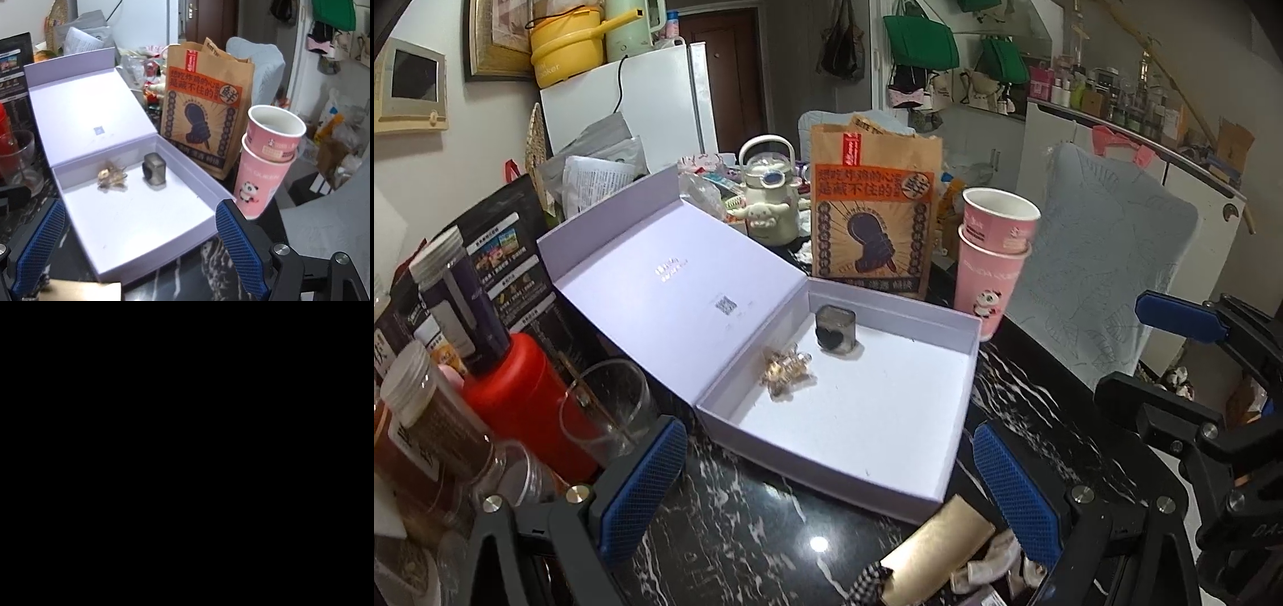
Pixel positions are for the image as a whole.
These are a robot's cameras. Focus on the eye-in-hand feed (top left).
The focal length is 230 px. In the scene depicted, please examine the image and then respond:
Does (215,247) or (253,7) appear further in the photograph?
(253,7)

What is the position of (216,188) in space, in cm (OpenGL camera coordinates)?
(5.3, -6.1, -37.0)

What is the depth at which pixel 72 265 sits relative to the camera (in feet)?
0.898

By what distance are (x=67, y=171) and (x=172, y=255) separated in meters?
0.233

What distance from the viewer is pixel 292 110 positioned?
6.493 feet

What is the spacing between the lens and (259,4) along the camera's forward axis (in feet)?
8.278

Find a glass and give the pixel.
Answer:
(16,159)

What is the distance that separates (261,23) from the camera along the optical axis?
2.587 metres

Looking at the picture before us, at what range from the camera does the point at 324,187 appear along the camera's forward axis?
132.4 centimetres

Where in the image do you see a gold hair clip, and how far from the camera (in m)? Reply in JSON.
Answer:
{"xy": [112, 175], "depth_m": 0.401}

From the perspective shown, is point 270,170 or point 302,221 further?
point 302,221

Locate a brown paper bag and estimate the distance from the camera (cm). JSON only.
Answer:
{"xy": [201, 113], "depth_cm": 41.4}

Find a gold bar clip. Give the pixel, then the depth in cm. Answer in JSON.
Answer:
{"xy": [80, 294], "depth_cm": 21.1}

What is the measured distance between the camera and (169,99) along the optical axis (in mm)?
426

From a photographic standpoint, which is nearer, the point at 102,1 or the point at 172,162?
the point at 172,162

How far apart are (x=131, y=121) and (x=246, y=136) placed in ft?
0.794

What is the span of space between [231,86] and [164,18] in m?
0.831

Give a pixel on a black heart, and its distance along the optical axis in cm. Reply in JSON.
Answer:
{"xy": [154, 169], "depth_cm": 40.8}

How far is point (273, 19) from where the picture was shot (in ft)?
7.257

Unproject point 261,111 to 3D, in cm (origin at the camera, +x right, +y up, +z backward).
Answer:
(11.7, 5.7, -33.7)

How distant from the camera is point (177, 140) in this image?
0.462m

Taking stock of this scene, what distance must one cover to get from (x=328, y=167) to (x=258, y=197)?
1.580m
